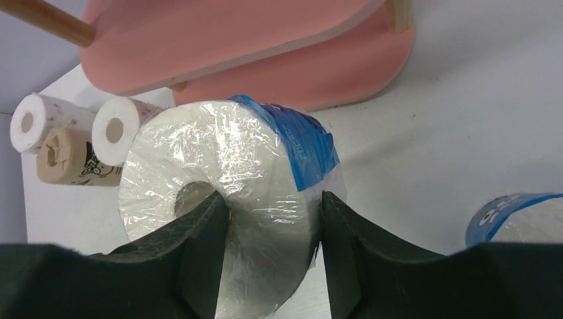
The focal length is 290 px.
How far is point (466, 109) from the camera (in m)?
0.35
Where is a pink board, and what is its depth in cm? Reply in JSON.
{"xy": [168, 41], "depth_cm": 30.0}
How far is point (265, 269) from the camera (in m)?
0.13
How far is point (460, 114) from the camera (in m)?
0.35
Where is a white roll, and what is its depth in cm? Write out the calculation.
Location: (123, 113)
Edges: (97, 156), (137, 100)
Apparent size = sqrt((137 - 97)^2 + (156 - 100)^2) = 69 px
True size: about 11.0 cm
Distance = focal length * true size / apparent size = 290 * 11.0 / 69 = 46.2 cm
